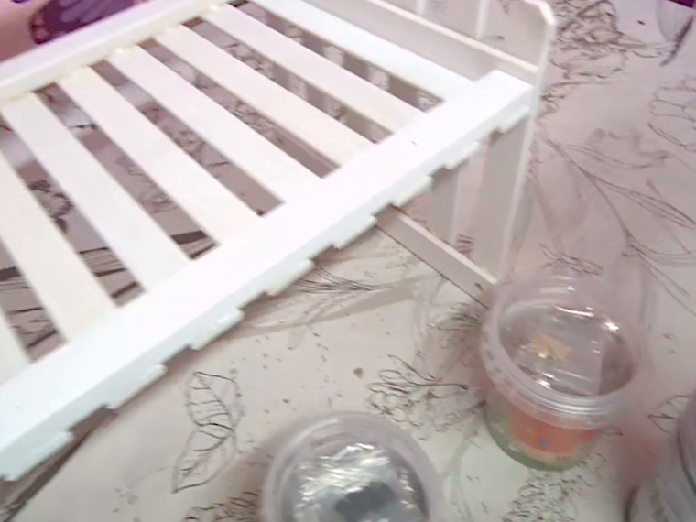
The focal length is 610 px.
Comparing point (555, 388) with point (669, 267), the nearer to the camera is point (555, 388).
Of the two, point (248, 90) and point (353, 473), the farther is point (248, 90).
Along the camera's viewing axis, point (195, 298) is 7.8 inches out.
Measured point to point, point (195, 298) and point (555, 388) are 6.2 inches apart.
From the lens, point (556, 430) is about 10.6 inches away.
